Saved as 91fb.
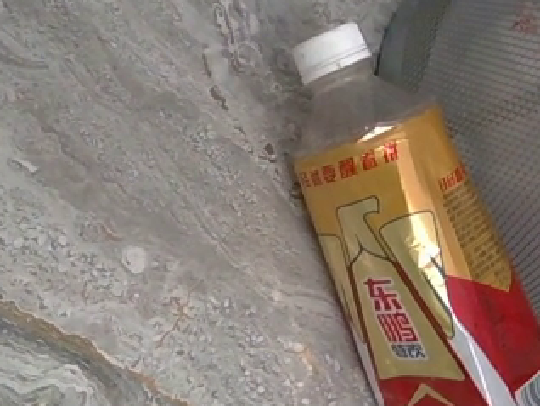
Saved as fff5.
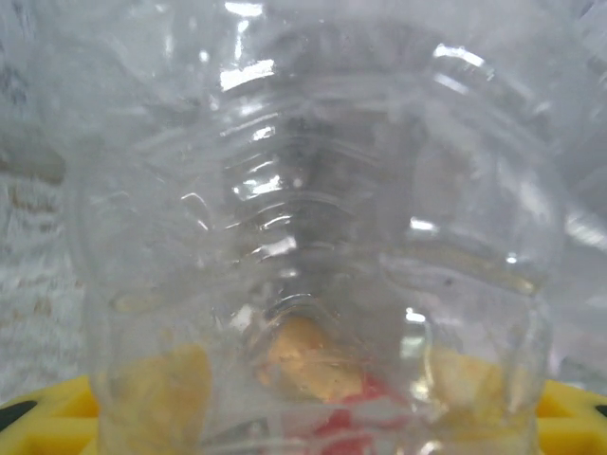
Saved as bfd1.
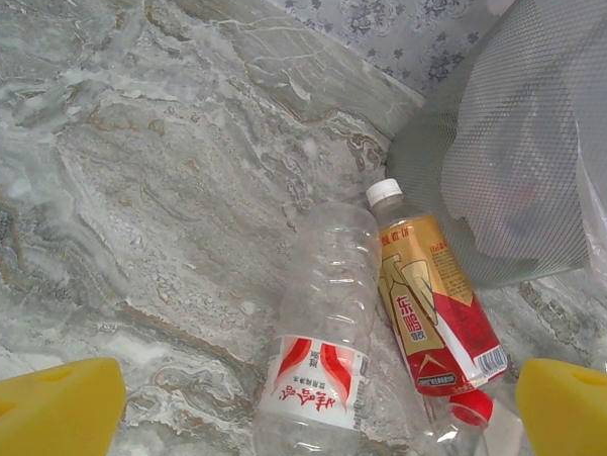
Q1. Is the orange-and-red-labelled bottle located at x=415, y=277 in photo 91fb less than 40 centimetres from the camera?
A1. Yes.

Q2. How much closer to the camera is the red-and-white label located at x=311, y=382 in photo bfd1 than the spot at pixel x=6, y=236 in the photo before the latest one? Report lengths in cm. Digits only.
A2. 11.6

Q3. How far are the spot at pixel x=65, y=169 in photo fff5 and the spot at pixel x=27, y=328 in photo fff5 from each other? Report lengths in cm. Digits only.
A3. 18.3

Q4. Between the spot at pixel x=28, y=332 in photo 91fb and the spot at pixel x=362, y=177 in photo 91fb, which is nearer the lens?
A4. spot at pixel x=28, y=332 in photo 91fb

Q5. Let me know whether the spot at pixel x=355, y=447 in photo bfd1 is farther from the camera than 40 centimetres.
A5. No.

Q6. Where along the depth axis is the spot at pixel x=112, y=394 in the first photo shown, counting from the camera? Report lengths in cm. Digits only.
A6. 23.4

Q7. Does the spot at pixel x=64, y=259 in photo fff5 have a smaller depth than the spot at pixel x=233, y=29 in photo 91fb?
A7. No.

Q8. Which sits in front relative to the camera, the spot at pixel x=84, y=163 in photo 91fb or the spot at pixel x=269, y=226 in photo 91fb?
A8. spot at pixel x=84, y=163 in photo 91fb

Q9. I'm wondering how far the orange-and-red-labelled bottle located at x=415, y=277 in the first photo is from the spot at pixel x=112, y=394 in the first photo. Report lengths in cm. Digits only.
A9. 12.3

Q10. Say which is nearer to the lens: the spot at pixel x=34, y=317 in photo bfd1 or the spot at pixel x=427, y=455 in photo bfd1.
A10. spot at pixel x=34, y=317 in photo bfd1

